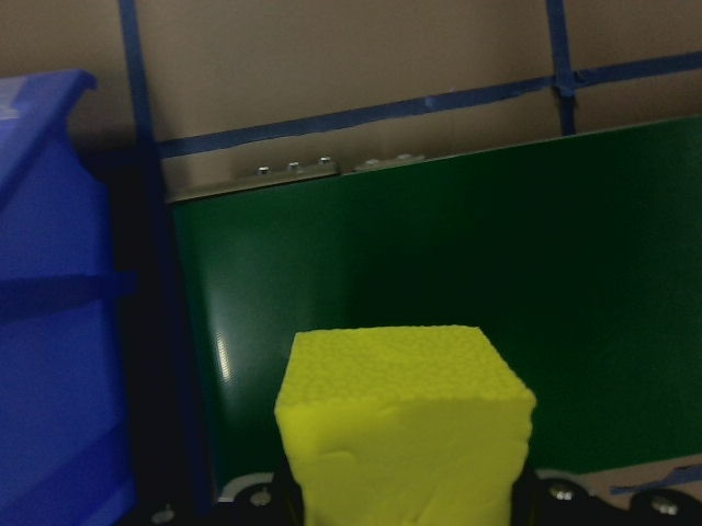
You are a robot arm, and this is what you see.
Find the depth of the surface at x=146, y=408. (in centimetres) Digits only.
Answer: 29.9
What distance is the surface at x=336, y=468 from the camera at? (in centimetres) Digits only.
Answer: 10.9
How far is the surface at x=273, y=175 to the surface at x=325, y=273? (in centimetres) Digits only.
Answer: 4.9
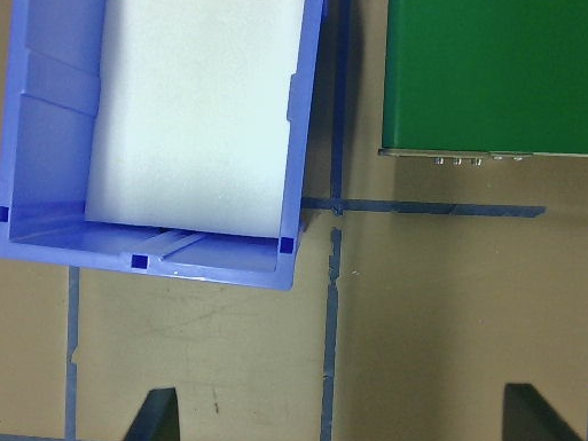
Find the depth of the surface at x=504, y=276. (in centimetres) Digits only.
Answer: 46.9
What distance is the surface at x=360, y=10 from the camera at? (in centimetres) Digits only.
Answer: 46.0
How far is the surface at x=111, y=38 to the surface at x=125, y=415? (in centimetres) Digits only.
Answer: 34.0
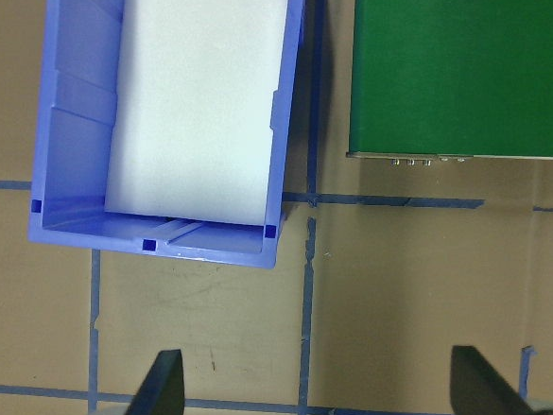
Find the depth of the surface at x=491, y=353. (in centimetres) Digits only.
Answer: 47.3
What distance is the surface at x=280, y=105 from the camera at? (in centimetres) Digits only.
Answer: 34.1
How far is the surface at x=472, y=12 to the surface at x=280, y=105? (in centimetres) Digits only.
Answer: 20.1
